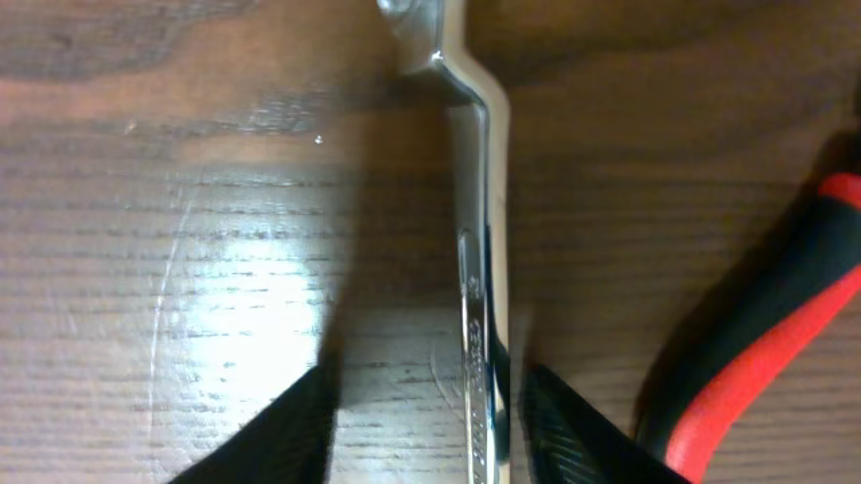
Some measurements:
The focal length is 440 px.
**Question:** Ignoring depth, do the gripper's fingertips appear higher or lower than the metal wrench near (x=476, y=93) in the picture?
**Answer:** lower

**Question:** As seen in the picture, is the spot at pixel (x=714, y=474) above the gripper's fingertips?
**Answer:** no

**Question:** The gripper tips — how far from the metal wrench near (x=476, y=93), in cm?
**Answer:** ~6.4 cm

